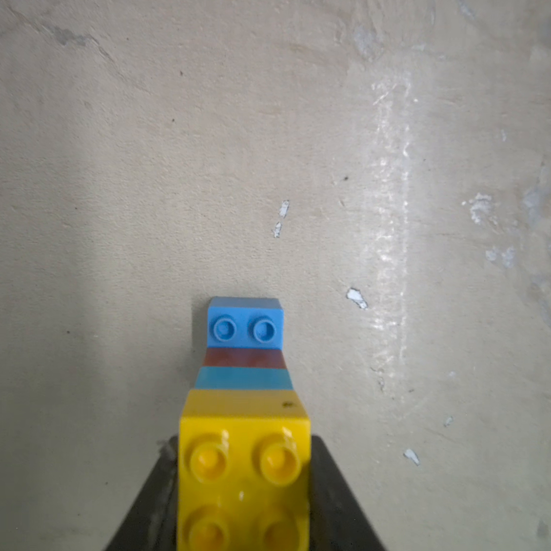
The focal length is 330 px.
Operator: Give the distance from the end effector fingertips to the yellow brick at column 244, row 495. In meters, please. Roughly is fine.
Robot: 0.02 m.
